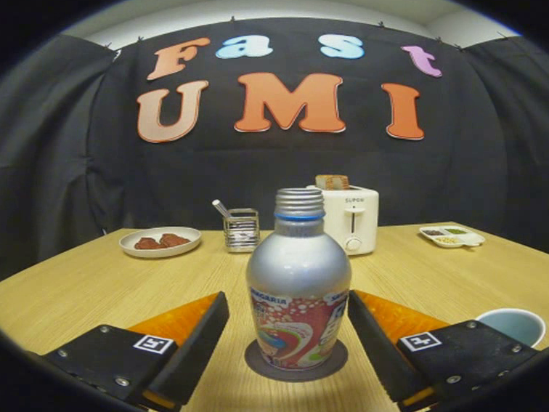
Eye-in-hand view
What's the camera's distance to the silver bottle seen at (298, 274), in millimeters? About 118 millimeters
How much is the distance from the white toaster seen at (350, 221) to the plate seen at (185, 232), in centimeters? About 38.5 centimeters
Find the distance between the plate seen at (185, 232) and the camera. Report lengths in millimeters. About 547 millimeters
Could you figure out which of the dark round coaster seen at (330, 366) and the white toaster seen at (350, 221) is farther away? The white toaster
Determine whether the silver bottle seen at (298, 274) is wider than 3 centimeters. Yes
